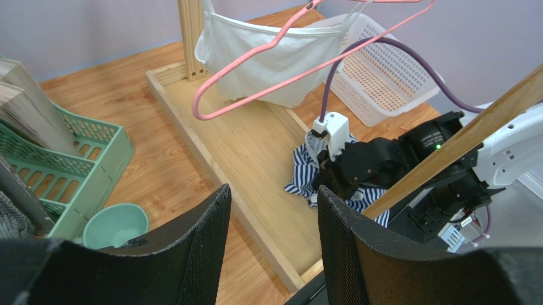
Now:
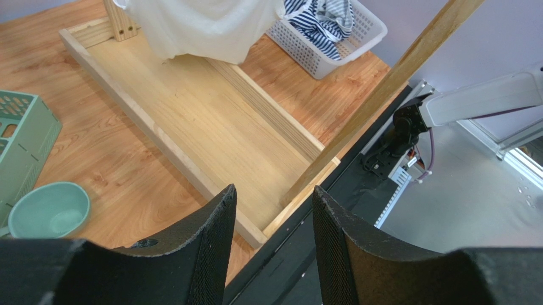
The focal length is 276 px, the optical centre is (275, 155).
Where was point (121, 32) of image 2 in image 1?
[193, 73]
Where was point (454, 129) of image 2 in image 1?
[519, 190]
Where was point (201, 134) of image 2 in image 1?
[252, 170]
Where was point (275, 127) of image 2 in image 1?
hidden
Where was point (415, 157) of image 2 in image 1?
[469, 217]
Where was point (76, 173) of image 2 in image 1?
[140, 195]
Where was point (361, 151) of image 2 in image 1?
[409, 204]
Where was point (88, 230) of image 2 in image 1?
hidden
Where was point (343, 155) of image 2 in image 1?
[390, 206]
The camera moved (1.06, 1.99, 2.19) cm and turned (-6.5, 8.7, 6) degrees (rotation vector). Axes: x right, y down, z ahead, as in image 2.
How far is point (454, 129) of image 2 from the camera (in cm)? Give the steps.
In image 1: (519, 190)
Lens distortion: small
With the camera's turn undone = (519, 190) rotated by (6.5, -8.7, -6) degrees = (453, 136)
Disparity in y = 136 - 129 = 7 px, too small to triangulate
Depth by eye ≈ 77.1 cm
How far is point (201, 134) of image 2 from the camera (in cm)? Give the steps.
In image 1: (252, 170)
Lens distortion: small
With the camera's turn undone = (252, 170) rotated by (6.5, -8.7, -6) degrees = (209, 143)
Disparity in y = 143 - 134 = 9 px, too small to triangulate
Depth by eye ≈ 56.4 cm
